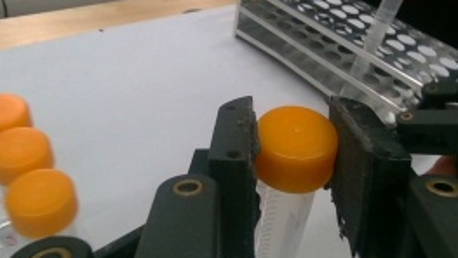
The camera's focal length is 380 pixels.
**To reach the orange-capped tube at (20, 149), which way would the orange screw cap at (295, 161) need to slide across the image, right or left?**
Left.

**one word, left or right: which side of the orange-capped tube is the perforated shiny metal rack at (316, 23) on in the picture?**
Right.

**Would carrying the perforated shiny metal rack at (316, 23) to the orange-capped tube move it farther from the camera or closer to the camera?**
Closer.

